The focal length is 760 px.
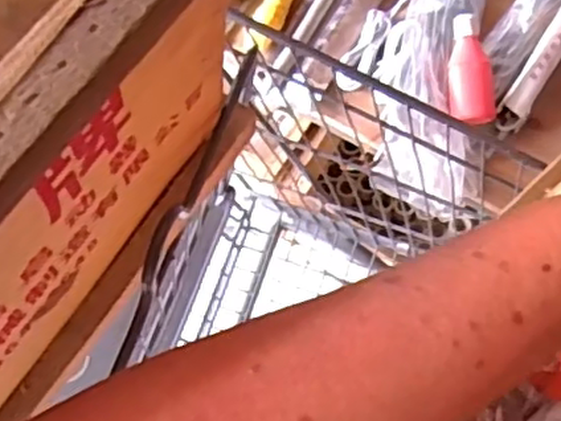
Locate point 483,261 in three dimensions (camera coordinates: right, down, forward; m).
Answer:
(0.064, 0.016, 0.235)

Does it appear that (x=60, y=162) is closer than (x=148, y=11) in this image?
No

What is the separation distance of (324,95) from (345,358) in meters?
0.66

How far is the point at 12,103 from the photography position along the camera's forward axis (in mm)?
214

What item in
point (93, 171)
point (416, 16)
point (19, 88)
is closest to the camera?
point (19, 88)

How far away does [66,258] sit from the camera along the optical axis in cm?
35.8

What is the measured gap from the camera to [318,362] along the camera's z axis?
0.723ft

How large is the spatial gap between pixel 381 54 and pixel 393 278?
0.66 m

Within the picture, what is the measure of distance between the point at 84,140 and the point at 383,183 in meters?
0.51

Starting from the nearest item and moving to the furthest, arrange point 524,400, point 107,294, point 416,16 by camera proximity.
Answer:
point 107,294
point 524,400
point 416,16

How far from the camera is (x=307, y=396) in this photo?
0.709ft

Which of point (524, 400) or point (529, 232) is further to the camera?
point (524, 400)

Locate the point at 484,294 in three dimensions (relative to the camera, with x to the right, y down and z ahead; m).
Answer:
(0.063, 0.026, 0.229)

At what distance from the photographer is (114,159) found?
0.34 metres

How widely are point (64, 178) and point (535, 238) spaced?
0.17 m

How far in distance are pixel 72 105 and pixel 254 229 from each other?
742 millimetres

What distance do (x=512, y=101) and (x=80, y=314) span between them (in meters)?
0.56

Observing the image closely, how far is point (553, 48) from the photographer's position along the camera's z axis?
0.83 metres

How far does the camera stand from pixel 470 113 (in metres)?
0.80

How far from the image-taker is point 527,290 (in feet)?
0.75

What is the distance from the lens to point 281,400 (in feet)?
0.70

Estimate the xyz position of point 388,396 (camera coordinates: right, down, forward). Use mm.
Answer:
(31, 54, 218)
